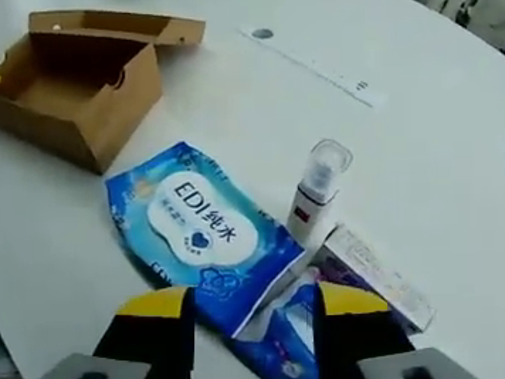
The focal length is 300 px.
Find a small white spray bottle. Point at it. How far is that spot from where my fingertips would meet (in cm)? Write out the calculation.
Where the fingertips would meet: at (276, 278), depth ≈ 12.8 cm
Small white spray bottle: at (328, 161), depth ≈ 20.4 cm
Forward = object depth - fingertip depth = 20.4 - 12.8 = 7.6 cm
Right of the fingertips ≈ 4.2 cm
Down from the fingertips ≈ -5.2 cm
Distance = sqrt(forward^2 + right^2 + down^2) = sqrt(7.6^2 + 4.2^2 + (-5.2)^2) = 10.1 cm
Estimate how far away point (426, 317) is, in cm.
18.4
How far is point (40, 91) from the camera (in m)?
0.421
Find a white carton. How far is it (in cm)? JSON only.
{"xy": [343, 260], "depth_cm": 21.7}
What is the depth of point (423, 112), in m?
0.418
